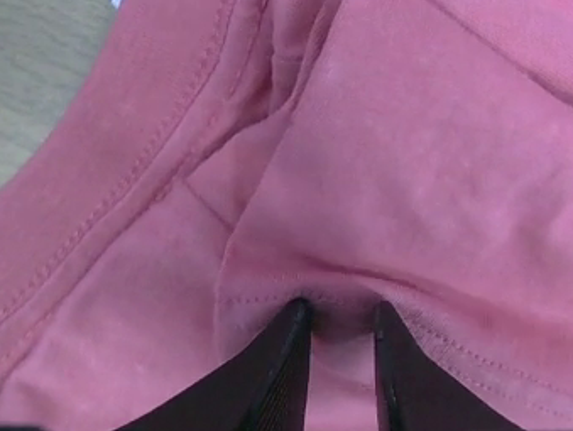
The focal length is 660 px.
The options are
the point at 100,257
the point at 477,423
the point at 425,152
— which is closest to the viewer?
the point at 477,423

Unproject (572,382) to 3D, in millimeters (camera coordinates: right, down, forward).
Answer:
(72, 42, 158)

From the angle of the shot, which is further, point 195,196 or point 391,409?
point 195,196

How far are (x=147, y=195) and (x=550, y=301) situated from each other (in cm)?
9.5

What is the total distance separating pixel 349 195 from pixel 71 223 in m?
0.06

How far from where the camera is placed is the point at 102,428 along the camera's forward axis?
170 mm

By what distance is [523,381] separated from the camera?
157 mm

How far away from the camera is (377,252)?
143 mm

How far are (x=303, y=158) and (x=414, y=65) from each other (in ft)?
0.10

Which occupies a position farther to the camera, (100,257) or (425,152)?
(100,257)

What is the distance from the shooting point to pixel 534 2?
138 millimetres

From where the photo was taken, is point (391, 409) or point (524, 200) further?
point (524, 200)

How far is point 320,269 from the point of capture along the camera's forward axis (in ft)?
0.48

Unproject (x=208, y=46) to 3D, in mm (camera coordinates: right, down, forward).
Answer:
(-16, -36, 144)

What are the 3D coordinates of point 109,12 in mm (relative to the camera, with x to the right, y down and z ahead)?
(-37, -43, 146)

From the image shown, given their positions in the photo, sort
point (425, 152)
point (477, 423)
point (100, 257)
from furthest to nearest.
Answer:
point (100, 257) > point (425, 152) > point (477, 423)

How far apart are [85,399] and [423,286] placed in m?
0.09

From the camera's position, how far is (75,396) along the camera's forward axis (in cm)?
16.7

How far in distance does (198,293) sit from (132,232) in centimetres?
2.0

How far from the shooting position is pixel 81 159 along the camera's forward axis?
15.3 cm

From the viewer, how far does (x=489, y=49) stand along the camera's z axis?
0.441 ft

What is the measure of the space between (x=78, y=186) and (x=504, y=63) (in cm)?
9.7

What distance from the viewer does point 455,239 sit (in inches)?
5.56
